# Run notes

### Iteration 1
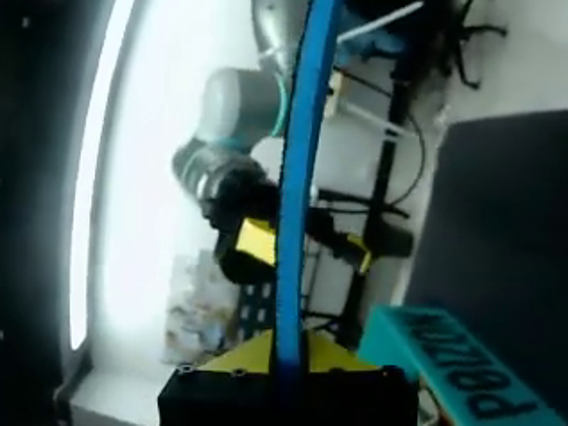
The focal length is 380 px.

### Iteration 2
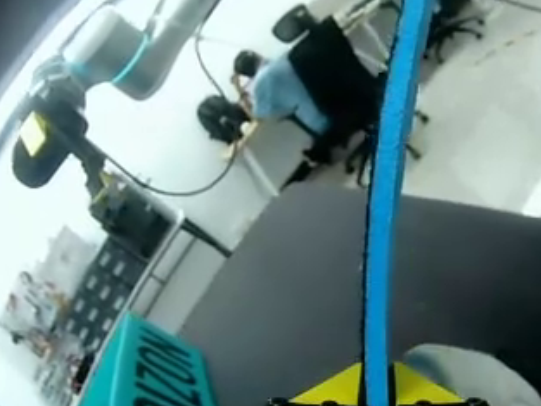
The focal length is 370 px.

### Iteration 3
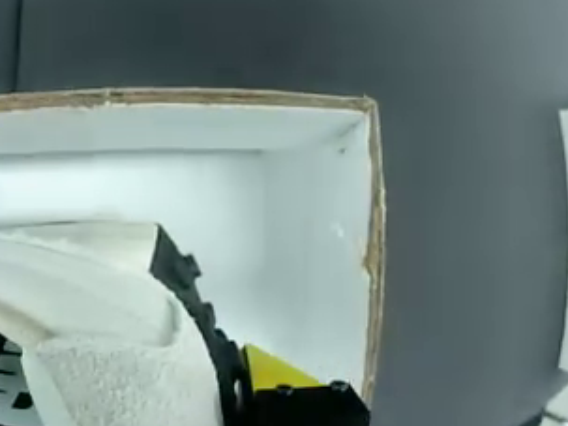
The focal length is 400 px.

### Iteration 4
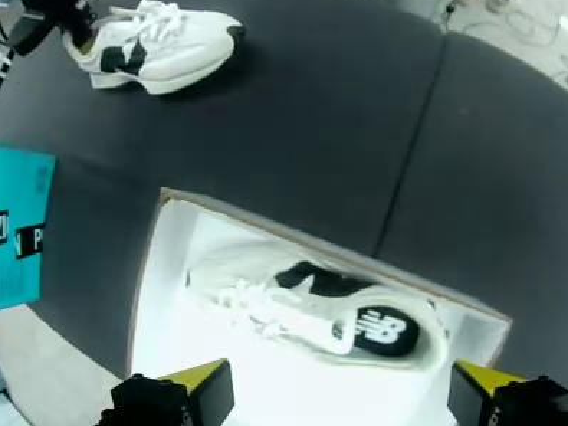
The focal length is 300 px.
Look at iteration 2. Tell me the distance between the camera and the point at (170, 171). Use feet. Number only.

9.7

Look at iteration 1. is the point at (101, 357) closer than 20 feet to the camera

Yes.

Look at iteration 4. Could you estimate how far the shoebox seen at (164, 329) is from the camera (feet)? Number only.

1.2

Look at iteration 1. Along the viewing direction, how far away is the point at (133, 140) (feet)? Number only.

9.8

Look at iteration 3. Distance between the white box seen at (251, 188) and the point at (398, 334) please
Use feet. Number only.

0.5

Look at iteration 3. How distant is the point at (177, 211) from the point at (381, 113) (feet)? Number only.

0.5

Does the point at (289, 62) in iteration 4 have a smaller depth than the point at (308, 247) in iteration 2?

Yes.

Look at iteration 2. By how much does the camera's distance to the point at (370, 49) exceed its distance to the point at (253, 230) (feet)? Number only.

6.8

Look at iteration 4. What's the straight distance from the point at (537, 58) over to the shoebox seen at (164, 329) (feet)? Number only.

5.7

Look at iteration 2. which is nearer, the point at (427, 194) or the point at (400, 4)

point at (427, 194)

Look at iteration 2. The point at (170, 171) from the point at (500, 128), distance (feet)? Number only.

8.0

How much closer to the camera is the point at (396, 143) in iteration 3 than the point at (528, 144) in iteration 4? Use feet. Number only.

0.2

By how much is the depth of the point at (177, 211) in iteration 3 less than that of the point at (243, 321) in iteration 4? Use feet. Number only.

0.3

